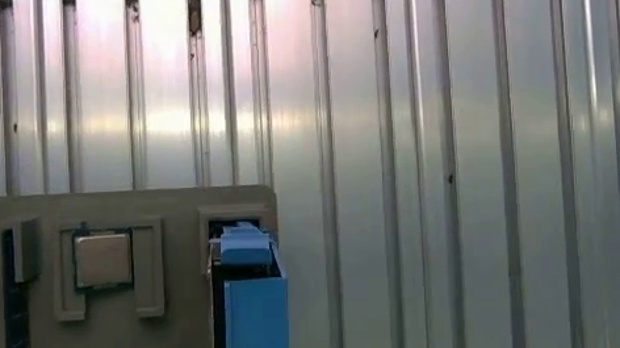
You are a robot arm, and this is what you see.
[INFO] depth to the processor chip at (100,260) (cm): 30.8
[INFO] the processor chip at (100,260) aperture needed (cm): 3.2
